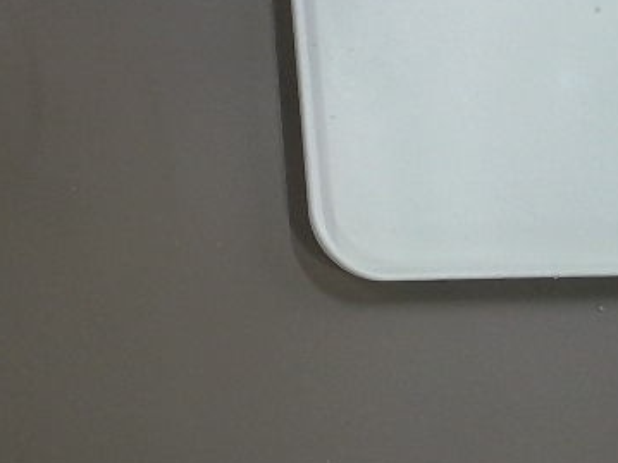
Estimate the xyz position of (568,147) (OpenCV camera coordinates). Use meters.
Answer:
(0.136, -0.045, 0.437)

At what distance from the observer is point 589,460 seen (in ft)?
1.29

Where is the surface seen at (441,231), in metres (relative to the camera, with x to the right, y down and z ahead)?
(0.065, 0.000, 0.401)

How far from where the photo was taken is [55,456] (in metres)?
0.32

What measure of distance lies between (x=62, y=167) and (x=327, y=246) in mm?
126

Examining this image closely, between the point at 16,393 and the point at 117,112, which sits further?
the point at 117,112

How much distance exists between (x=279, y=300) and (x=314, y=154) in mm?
73

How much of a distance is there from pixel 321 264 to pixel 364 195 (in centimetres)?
4.2

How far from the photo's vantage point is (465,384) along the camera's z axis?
1.262 ft

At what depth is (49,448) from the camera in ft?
1.05

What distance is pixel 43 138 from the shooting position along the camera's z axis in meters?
0.35

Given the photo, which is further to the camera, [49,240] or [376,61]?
[376,61]

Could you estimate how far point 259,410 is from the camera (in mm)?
352

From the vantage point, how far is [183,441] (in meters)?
0.34

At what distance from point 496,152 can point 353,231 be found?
3.65 inches

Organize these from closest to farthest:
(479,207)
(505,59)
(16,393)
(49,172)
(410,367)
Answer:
(16,393)
(49,172)
(410,367)
(479,207)
(505,59)

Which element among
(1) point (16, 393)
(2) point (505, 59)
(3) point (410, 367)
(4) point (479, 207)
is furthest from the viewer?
(2) point (505, 59)

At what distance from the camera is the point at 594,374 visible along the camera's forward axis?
16.00 inches

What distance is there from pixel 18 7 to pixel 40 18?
0.45 inches

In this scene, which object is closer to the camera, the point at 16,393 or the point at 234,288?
the point at 16,393

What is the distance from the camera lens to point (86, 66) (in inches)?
14.57

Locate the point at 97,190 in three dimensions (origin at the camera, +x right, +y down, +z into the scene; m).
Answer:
(-0.096, -0.019, 0.356)

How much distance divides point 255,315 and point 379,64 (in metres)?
0.15
